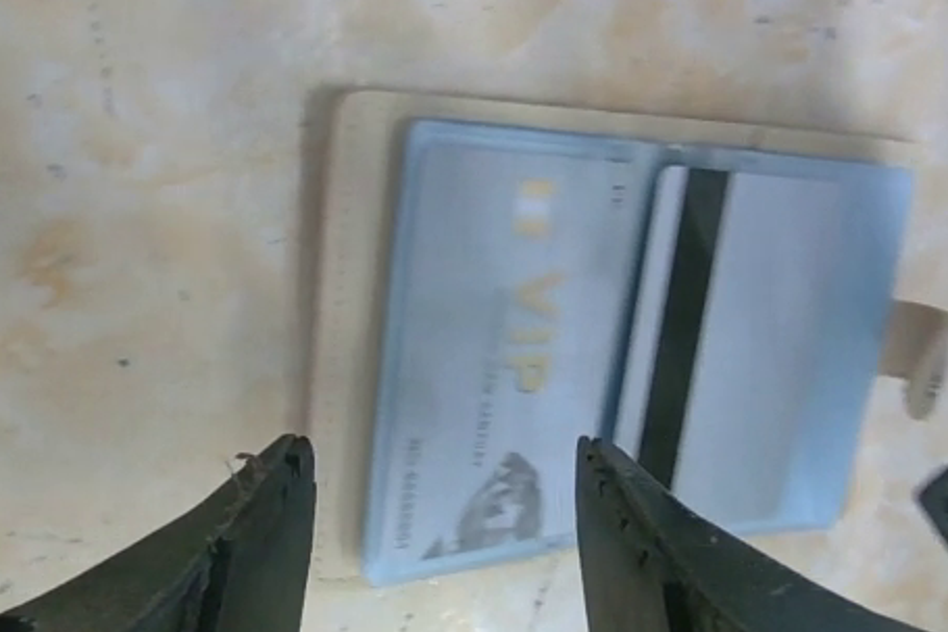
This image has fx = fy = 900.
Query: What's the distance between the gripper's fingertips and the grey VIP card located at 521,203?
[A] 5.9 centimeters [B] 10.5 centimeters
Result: [A] 5.9 centimeters
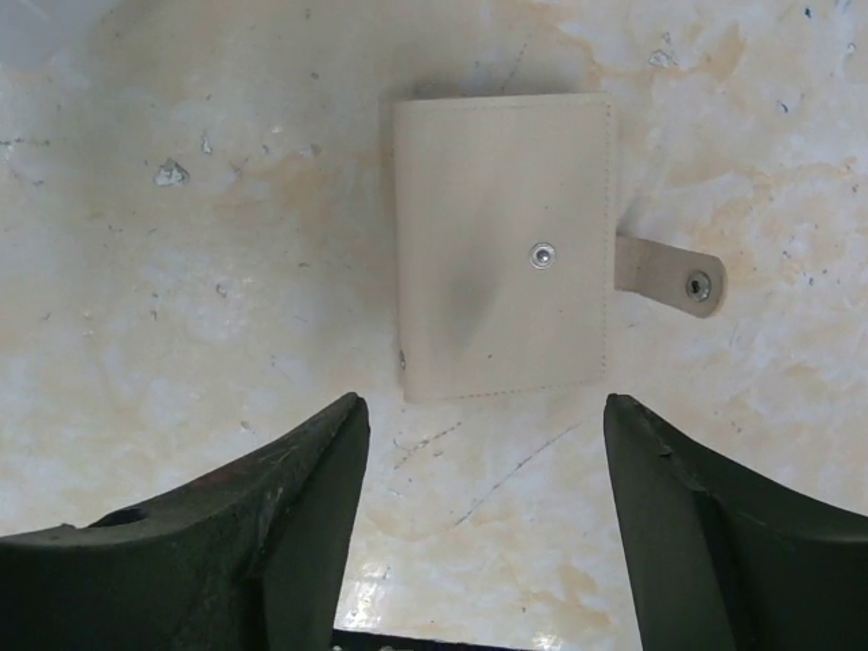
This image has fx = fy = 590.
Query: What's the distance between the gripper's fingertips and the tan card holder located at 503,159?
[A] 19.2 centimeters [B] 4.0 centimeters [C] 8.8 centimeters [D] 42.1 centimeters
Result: [C] 8.8 centimeters
